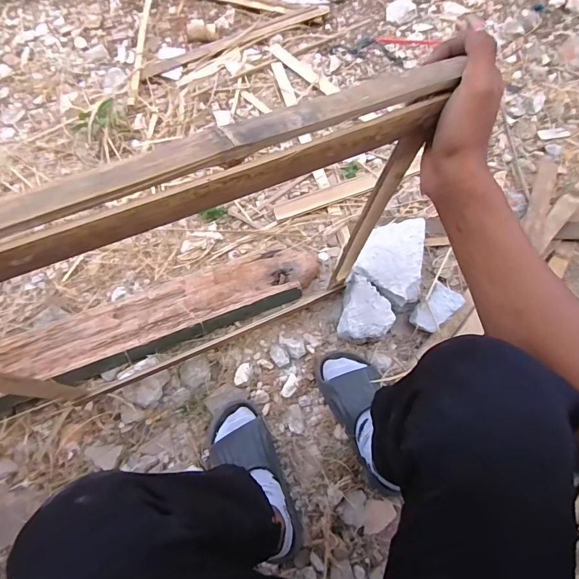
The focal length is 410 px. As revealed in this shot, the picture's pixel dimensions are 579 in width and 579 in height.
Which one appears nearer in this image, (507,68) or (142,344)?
(142,344)

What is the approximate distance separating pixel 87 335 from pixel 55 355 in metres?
0.062

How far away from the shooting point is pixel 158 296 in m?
0.781

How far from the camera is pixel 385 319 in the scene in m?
0.713

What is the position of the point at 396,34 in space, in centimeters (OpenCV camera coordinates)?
(27.7, -64.4, 105.3)

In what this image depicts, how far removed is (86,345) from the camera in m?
0.751

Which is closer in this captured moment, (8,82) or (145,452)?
(145,452)

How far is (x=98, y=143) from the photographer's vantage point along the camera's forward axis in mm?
981

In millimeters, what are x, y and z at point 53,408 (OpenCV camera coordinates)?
(-442, 227, 776)

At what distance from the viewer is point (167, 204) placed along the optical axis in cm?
27.4

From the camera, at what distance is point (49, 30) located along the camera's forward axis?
3.761ft

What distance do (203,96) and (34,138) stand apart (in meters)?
0.420

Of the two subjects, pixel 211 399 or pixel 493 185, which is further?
pixel 211 399

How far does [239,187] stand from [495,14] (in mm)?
1174

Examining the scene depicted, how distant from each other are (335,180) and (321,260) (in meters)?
0.192

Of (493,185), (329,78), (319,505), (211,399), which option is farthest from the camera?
(329,78)

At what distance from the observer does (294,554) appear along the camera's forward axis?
2.128 ft

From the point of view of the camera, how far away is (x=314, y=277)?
32.43 inches

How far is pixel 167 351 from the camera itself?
0.761m

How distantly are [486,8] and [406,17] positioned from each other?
22.4 centimetres

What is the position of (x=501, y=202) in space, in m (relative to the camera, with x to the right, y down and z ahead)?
(0.175, -0.071, 0.330)

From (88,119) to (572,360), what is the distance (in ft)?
3.534

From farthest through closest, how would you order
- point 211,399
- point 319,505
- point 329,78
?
point 329,78 → point 211,399 → point 319,505
